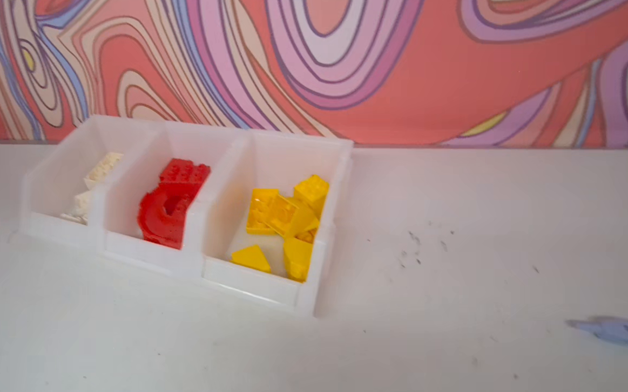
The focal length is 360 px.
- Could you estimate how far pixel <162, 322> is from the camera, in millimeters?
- Its depth is about 334 mm.
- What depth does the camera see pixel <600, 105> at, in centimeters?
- Depth: 54.3 cm.
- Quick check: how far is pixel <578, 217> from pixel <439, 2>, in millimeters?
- Straight line: 261 mm.
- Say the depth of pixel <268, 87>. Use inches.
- Its depth is about 21.2 in.
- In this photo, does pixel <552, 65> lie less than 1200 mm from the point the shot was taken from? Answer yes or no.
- yes
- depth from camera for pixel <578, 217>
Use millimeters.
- Pixel <578, 217> sits about 462 mm away.
